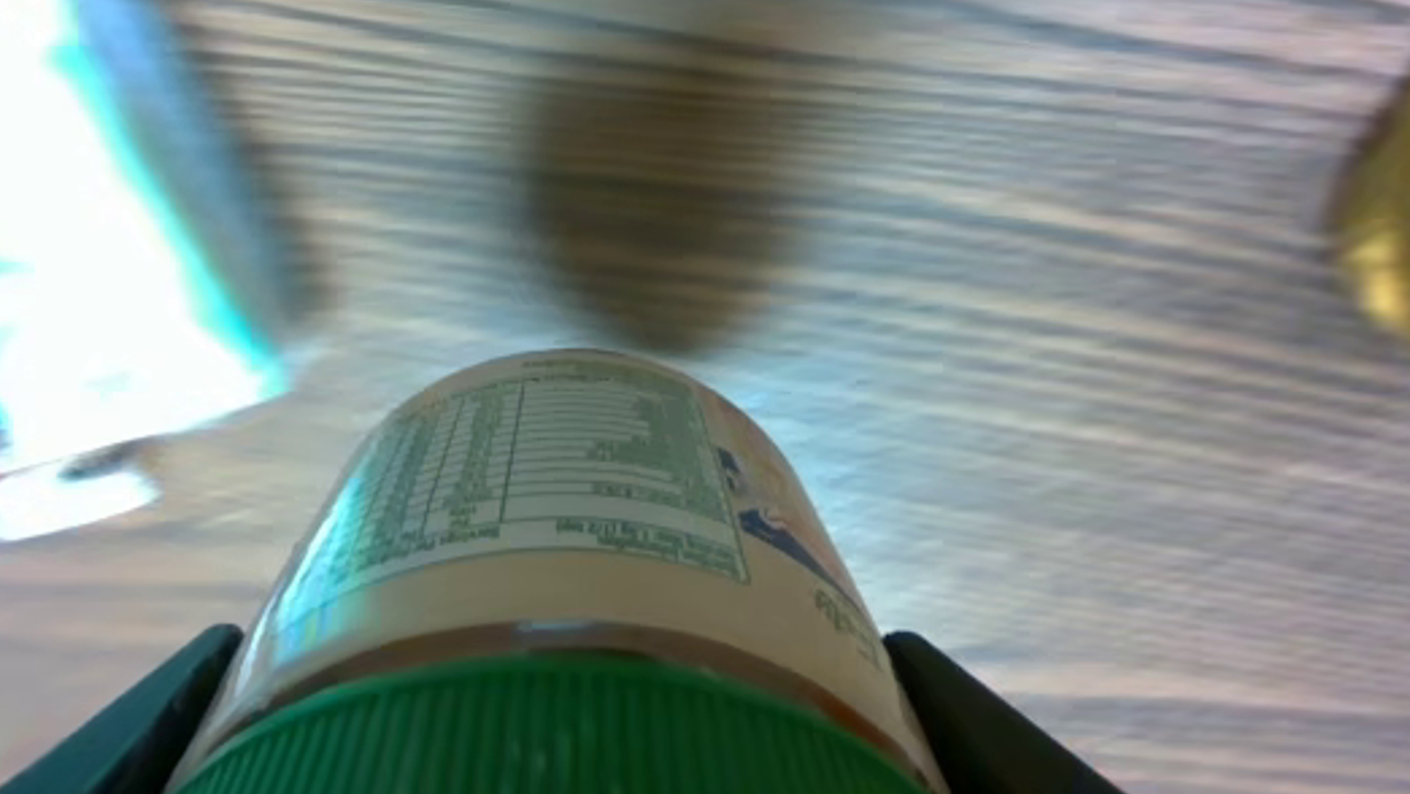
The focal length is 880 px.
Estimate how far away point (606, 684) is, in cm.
6.2
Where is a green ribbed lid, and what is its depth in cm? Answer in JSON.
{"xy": [503, 749], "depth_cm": 5.7}
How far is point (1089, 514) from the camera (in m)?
0.161
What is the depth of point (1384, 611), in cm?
16.0
